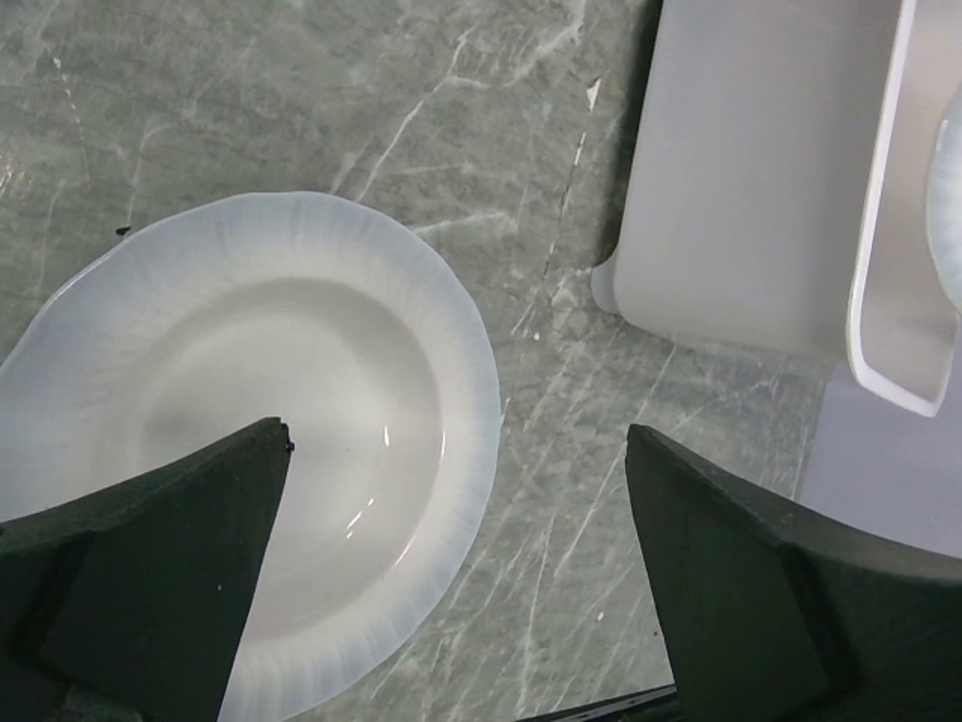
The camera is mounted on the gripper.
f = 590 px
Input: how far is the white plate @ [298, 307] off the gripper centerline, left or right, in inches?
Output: left by 2.9 inches
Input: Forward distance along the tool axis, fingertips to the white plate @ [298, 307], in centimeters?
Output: about 9.8 centimeters
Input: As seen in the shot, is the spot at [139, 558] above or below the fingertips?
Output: below
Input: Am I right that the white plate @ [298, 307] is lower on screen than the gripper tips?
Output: no
